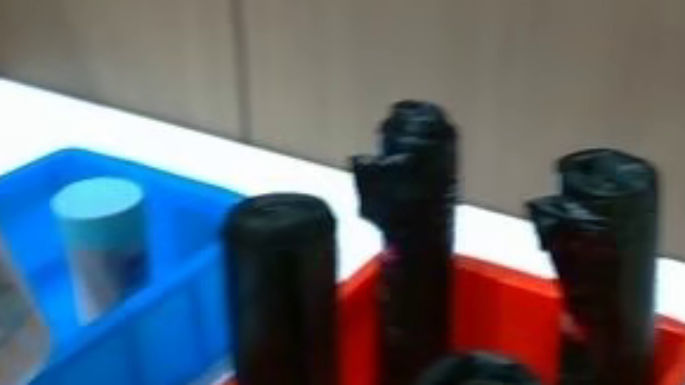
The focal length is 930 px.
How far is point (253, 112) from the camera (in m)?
0.777
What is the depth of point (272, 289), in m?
0.340
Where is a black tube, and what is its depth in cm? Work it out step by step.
Pixel: (279, 237)
Endpoints: (237, 381), (339, 378)
Size in pixels = sqrt((339 - 237)^2 + (381 - 378)^2) = 102 px
True size: about 3.9 cm
Depth = focal length * true size / size in pixels = 930 * 3.9 / 102 = 35.6 cm
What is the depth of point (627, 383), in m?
0.411
